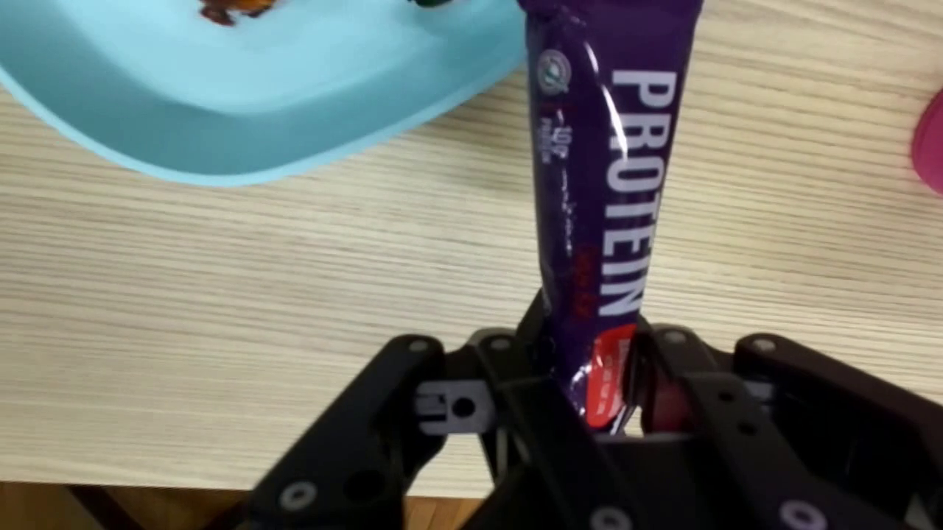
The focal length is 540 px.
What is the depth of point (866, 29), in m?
0.200
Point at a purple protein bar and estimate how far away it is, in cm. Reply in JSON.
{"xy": [607, 45], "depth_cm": 9.5}
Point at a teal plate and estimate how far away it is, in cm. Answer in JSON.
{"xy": [208, 104], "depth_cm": 18.7}
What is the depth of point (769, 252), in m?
0.245
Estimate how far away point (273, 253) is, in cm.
21.9
